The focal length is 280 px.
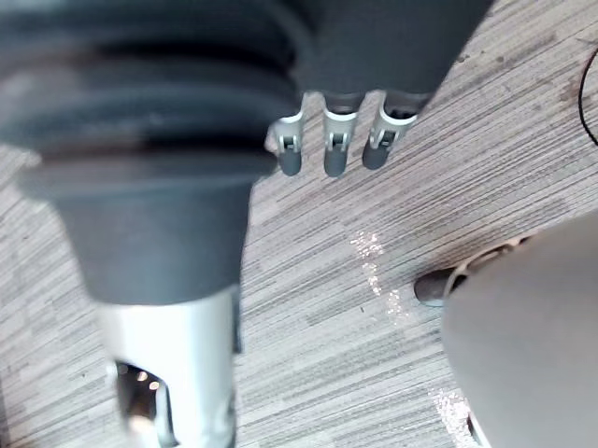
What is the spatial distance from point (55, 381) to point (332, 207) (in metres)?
0.954

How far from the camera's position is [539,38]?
492mm

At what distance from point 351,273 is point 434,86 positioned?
0.527m

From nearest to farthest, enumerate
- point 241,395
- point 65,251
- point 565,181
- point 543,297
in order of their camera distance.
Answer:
point 543,297 → point 565,181 → point 241,395 → point 65,251

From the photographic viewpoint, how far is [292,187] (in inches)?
25.22

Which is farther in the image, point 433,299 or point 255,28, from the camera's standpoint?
point 433,299

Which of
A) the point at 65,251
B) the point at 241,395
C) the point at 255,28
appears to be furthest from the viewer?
the point at 65,251

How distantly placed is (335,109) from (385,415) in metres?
0.588

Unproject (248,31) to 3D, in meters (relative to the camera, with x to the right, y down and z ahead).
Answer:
(-0.007, -0.032, 0.044)

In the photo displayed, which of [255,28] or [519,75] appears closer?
[255,28]

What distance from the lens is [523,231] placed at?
0.471 metres

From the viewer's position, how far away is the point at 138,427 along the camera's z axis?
0.302ft

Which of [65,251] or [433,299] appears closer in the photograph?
[433,299]

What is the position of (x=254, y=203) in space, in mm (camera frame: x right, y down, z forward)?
(-90, -79, 668)

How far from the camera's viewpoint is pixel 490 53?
0.520 metres

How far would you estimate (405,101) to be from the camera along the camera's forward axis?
0.095 m

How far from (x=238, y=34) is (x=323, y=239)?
0.563 meters

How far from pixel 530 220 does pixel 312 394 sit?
0.513 meters

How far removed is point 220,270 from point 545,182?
608mm

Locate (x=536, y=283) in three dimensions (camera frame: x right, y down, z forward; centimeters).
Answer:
(15.0, 2.9, 17.1)

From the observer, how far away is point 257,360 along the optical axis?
62.0 centimetres

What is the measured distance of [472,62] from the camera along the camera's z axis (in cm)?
53.0

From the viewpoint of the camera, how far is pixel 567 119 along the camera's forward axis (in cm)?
46.4
